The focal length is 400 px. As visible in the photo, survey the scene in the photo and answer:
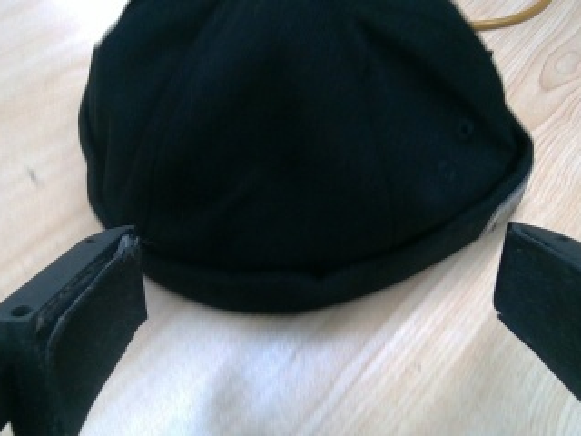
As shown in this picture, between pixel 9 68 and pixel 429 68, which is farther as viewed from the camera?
pixel 9 68

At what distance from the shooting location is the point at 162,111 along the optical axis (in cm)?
13.1

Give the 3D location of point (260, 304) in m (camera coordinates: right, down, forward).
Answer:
(-0.012, 0.033, 0.153)

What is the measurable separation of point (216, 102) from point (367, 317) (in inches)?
4.03

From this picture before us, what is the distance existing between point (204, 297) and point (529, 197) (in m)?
0.16

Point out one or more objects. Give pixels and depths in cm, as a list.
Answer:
- black fabric cap [305,144]: 12.6 cm

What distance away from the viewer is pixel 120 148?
143 millimetres

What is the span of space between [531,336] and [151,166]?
0.12 metres

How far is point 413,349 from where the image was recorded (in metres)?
0.15

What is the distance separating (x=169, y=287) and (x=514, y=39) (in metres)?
0.26

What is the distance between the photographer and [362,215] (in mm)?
137

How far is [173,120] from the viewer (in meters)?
0.13

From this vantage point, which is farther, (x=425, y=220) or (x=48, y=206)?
(x=48, y=206)

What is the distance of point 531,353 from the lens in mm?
154

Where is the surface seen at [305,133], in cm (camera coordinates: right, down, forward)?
(0.5, -2.7, 12.5)

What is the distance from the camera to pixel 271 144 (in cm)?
12.6

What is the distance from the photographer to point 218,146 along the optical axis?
127mm

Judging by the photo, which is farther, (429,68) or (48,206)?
(48,206)
